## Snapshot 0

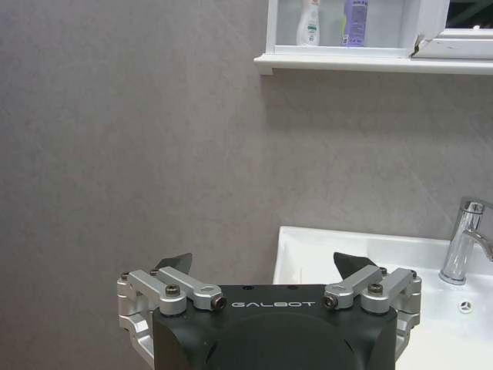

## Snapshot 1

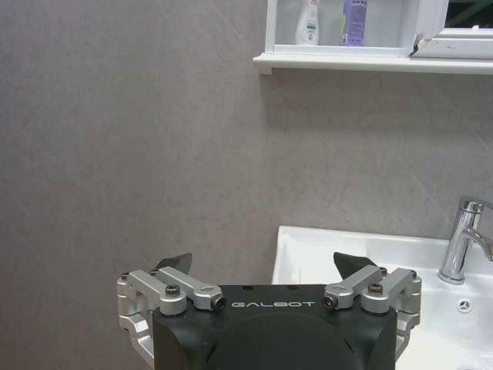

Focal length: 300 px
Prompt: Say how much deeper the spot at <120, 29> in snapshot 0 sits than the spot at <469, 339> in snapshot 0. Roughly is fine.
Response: 11 cm

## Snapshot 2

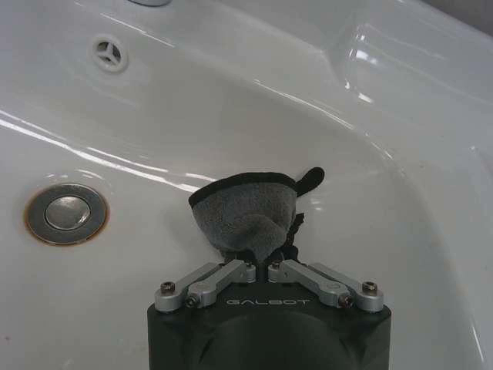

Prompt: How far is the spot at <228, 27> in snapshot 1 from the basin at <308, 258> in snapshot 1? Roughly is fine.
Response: 56 cm

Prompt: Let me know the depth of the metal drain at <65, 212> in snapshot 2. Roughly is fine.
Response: 25 cm

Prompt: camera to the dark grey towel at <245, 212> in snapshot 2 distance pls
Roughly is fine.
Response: 20 cm

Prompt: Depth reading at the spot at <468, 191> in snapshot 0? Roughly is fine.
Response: 69 cm

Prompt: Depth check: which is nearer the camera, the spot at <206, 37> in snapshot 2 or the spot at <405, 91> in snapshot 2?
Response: the spot at <206, 37> in snapshot 2

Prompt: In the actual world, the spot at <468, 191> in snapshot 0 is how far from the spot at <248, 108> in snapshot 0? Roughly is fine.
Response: 54 cm

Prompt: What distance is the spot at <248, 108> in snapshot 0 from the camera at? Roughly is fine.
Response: 72 cm

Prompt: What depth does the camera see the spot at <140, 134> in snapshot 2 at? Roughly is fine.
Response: 26 cm

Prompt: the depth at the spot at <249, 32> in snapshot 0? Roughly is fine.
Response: 69 cm

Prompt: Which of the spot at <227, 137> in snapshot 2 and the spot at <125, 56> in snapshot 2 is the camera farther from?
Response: the spot at <227, 137> in snapshot 2

